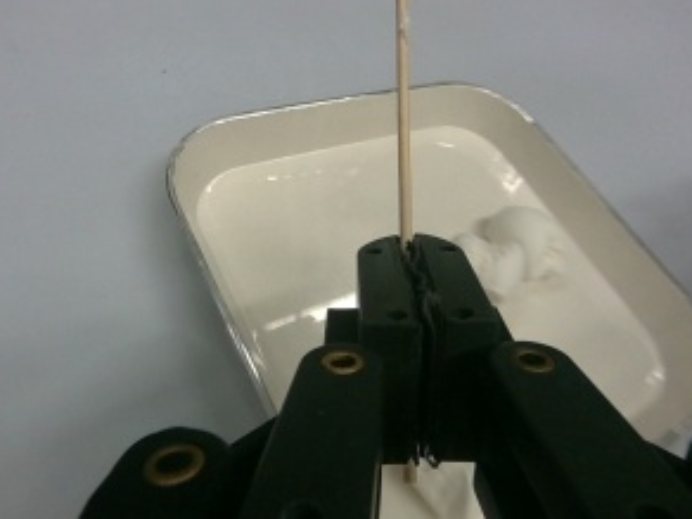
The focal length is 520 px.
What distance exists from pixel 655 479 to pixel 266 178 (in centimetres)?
15.4

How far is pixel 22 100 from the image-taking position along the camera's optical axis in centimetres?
17.9

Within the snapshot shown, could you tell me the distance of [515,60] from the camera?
27.5cm

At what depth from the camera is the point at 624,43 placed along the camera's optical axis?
1.042ft

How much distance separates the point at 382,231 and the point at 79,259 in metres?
0.10

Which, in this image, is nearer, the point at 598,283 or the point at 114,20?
the point at 598,283

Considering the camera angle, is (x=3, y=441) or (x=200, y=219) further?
(x=200, y=219)

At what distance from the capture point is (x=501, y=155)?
0.725 feet

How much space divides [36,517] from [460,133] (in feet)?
0.64

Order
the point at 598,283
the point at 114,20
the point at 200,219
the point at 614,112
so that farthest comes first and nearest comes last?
the point at 614,112, the point at 114,20, the point at 598,283, the point at 200,219

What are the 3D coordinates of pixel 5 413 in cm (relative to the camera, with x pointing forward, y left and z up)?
(12.5, 8.2, -3.7)

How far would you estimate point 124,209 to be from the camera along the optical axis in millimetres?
165

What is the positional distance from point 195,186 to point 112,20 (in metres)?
0.10

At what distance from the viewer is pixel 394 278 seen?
0.09 m

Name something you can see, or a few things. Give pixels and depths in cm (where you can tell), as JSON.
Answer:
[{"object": "tray", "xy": [212, 150], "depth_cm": 17.1}, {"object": "thin wooden skewer", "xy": [401, 95]}]

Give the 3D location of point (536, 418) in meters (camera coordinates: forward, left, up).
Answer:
(0.060, -0.022, -0.019)

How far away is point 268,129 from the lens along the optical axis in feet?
0.59

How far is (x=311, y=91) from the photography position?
0.22 m
